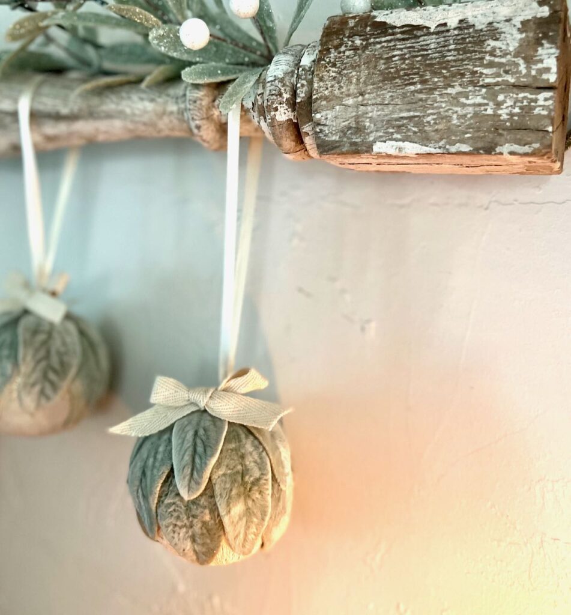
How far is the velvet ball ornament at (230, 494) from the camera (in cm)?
34.7
